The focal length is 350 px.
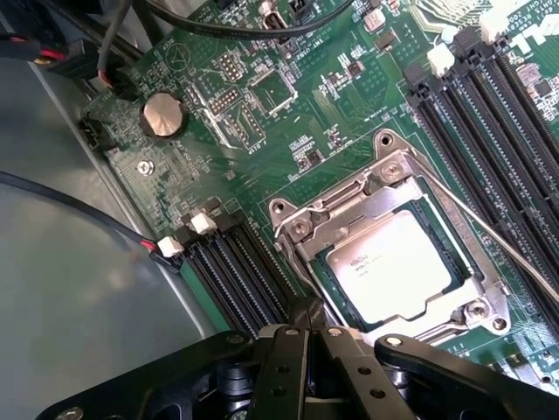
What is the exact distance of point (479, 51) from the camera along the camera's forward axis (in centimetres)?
12.3

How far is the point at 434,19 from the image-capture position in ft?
0.449

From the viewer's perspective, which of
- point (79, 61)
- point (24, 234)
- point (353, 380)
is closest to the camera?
point (353, 380)

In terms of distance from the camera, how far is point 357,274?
0.494 feet

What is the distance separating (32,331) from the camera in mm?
102

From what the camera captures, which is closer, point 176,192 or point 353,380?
point 353,380

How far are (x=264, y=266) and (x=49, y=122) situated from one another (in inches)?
4.68

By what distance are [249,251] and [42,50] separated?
115mm

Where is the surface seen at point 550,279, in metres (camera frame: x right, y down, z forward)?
(0.113, 0.027, 0.141)

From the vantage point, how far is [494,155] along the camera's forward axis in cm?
13.8

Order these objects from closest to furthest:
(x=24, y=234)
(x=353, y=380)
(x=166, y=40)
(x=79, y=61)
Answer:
(x=353, y=380)
(x=24, y=234)
(x=79, y=61)
(x=166, y=40)

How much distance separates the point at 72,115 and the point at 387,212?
0.518 feet

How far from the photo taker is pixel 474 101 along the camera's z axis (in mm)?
136

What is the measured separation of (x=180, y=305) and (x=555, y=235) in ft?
0.550

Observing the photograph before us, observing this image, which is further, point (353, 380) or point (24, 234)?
point (24, 234)

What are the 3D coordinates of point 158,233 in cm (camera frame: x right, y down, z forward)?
(-6.2, 1.0, 17.6)

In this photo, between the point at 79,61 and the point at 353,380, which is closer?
the point at 353,380

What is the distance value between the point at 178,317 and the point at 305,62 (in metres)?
0.130

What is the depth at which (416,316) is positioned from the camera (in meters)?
0.149

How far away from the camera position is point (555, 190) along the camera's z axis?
0.445ft

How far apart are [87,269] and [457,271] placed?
150 millimetres

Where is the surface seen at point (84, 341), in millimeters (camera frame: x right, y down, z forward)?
(-66, 43, 115)

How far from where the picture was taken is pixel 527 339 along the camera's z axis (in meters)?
0.148
